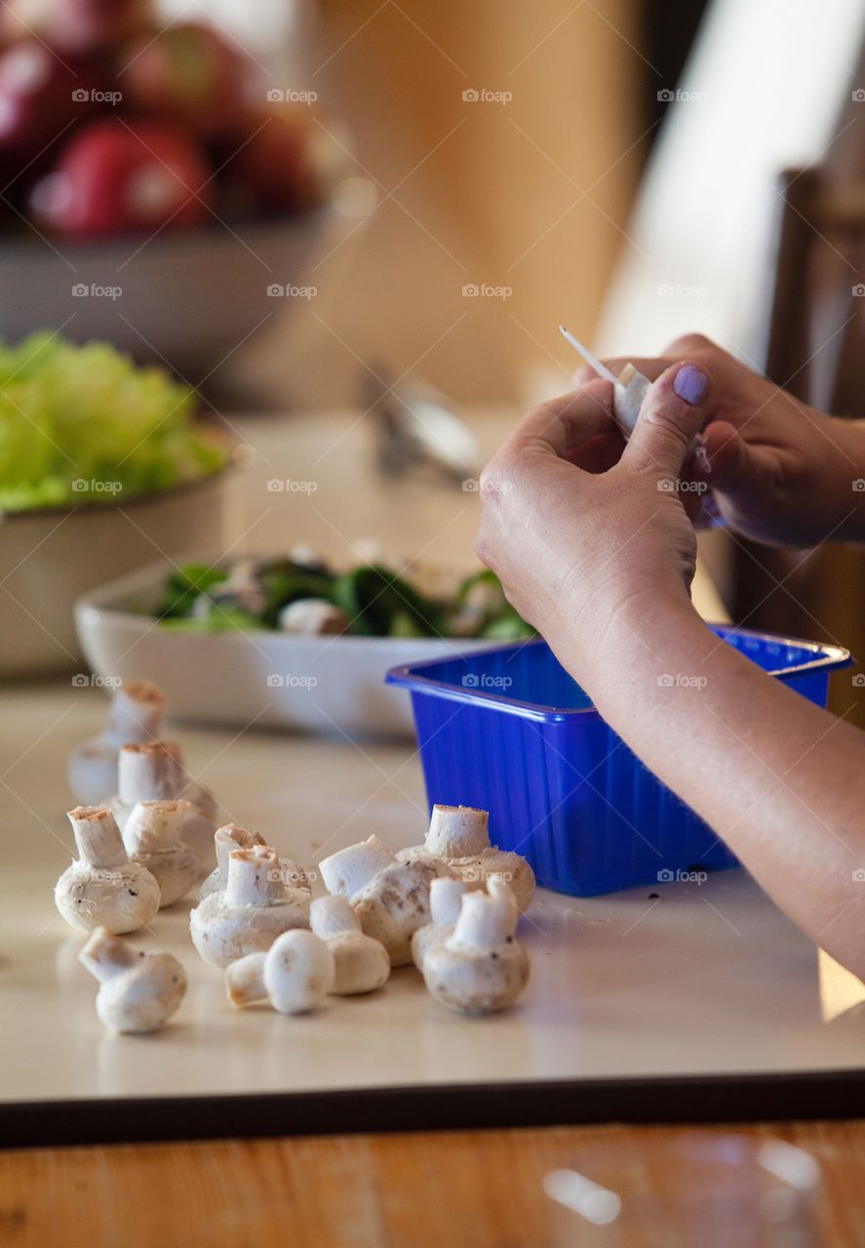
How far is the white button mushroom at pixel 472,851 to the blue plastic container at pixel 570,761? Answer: Around 2.0 inches.
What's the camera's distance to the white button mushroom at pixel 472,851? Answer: Close to 31.4 inches.
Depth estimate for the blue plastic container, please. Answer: Somewhere near 31.9 inches.
